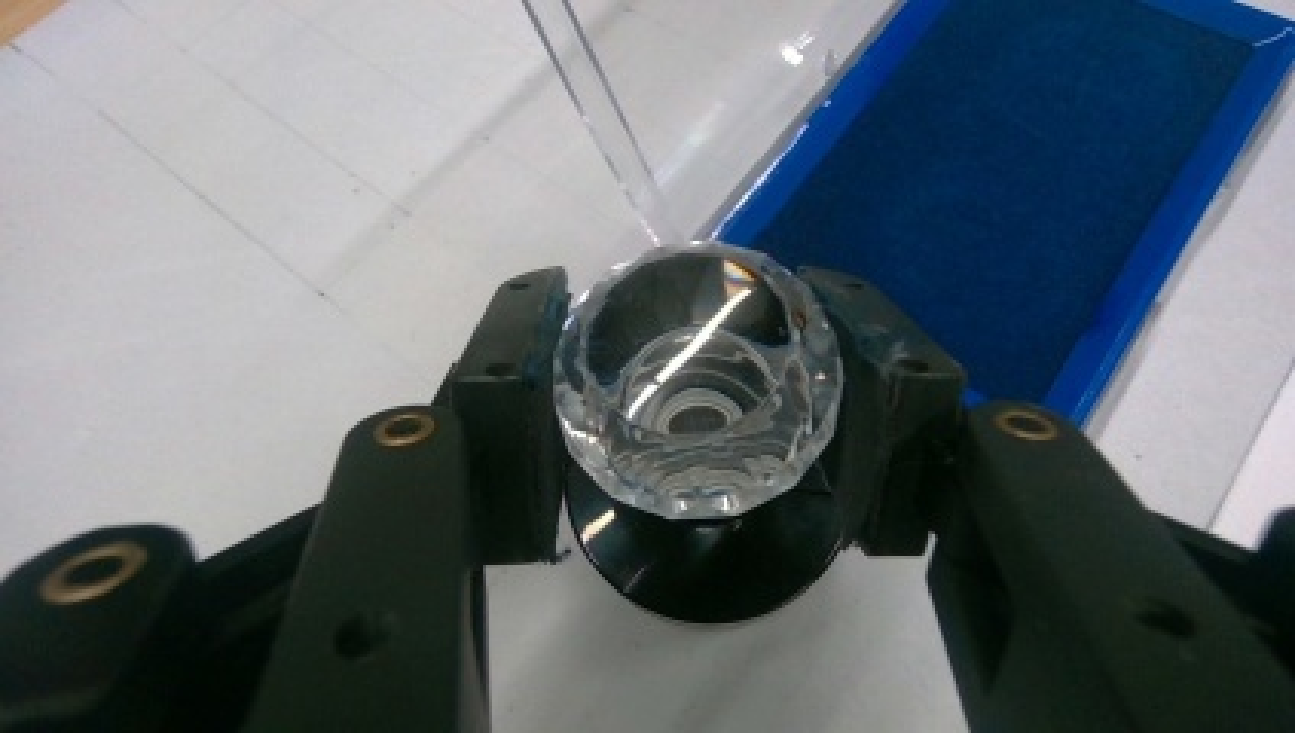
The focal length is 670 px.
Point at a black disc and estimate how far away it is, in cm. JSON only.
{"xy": [707, 572], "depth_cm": 10.0}
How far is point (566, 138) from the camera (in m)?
0.180
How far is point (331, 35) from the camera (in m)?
0.201
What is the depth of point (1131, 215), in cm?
14.2
